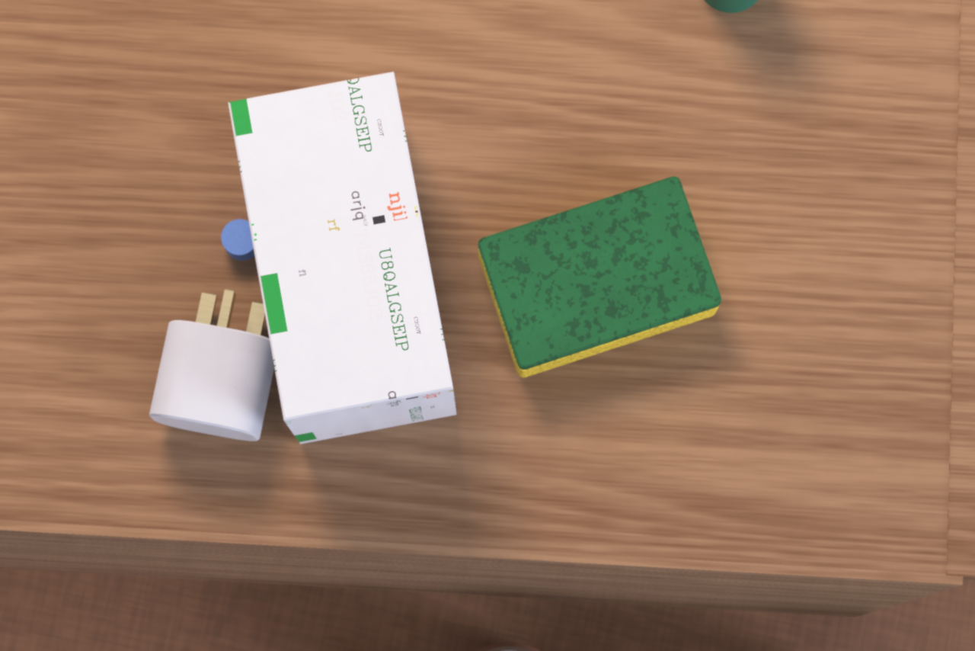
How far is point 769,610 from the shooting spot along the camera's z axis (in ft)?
4.224

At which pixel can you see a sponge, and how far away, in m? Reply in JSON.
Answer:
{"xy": [599, 276], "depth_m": 0.993}

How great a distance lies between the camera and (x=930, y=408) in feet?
3.321

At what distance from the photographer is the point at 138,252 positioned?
3.363 ft

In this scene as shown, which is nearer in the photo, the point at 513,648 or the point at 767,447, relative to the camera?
the point at 767,447

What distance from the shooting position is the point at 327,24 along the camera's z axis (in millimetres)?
1042

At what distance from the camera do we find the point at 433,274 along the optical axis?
1.023 metres

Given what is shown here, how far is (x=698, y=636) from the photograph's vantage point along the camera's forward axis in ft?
4.254

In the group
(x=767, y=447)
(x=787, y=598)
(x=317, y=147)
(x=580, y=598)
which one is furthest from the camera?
(x=580, y=598)

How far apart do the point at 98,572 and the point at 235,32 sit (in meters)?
0.380

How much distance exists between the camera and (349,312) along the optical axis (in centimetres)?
93.8

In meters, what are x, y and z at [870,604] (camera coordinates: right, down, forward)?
(0.190, 0.138, 1.173)

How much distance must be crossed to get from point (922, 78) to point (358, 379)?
0.962 feet

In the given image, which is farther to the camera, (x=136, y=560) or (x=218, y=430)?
(x=136, y=560)

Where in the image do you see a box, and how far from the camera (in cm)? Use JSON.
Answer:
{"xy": [342, 258], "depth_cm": 94.1}

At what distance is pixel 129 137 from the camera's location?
1034mm

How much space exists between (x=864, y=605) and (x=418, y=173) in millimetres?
341

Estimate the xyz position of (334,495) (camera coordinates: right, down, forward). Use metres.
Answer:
(-0.065, 0.072, 1.007)

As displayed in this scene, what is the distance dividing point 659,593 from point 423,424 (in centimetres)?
22.7
